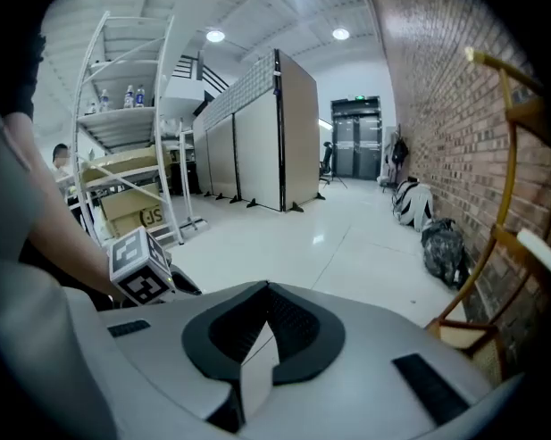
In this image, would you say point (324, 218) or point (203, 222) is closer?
point (203, 222)

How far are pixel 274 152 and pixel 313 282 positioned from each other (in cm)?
116.8

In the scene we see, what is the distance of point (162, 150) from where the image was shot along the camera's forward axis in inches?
25.39

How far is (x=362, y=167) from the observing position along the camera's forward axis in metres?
4.011

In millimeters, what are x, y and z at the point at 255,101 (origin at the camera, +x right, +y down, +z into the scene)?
(-201, -1276, 1152)

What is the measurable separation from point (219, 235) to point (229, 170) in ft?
4.147

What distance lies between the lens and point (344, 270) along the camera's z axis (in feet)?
2.083

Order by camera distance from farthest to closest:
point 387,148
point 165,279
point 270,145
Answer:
point 387,148
point 270,145
point 165,279

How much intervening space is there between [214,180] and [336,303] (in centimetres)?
263.4

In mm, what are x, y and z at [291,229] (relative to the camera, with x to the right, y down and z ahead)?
(128, 78, 1070)

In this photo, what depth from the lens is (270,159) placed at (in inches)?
51.31

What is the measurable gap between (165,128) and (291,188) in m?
3.734

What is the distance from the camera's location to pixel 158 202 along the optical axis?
711 millimetres

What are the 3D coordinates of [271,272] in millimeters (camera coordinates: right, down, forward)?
(-17, 265, 654)

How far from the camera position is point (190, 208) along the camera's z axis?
0.983 metres

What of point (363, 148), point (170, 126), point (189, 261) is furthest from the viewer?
point (363, 148)

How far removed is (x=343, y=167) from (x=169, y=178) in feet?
18.253

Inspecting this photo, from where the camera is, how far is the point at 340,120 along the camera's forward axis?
378.6 cm

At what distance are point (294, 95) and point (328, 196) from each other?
4.789 ft

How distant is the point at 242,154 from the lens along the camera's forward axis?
159.1 centimetres

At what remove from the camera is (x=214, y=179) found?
90.28 inches

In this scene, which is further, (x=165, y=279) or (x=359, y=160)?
(x=359, y=160)

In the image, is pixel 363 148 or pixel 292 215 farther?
pixel 363 148
